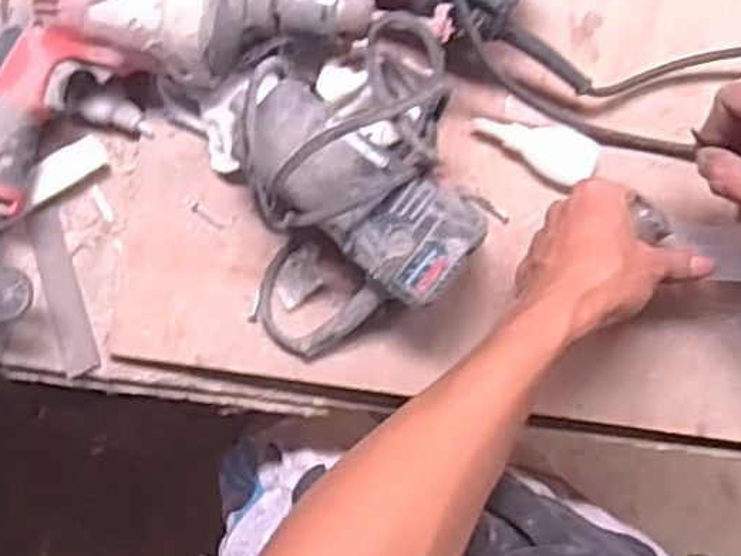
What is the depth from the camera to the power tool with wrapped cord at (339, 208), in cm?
52.5
